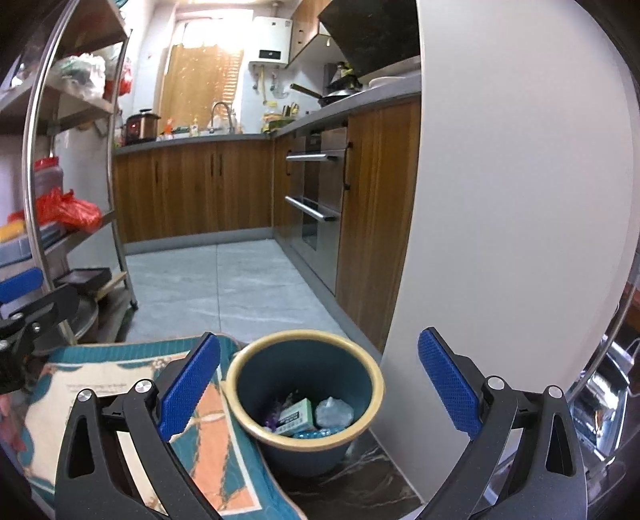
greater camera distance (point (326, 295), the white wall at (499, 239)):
point (326, 295)
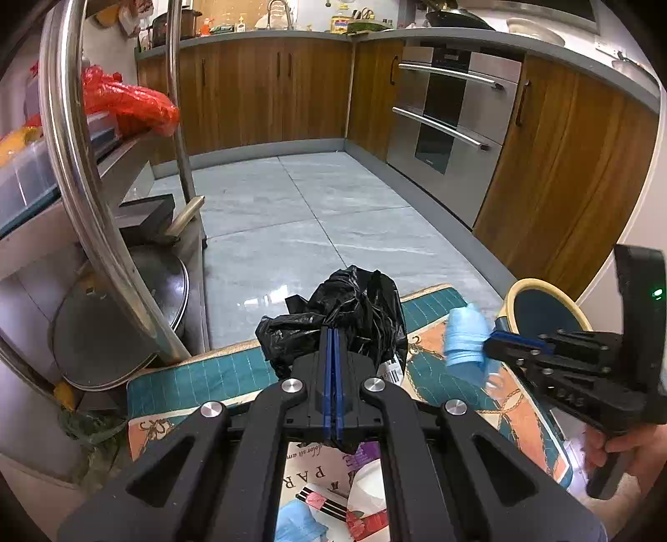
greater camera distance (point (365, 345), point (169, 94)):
point (169, 94)
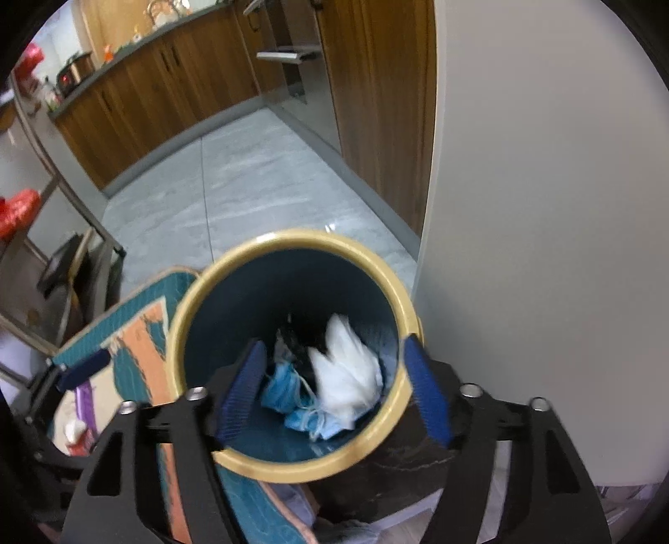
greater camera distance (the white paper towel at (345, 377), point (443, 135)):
the white paper towel at (345, 377)
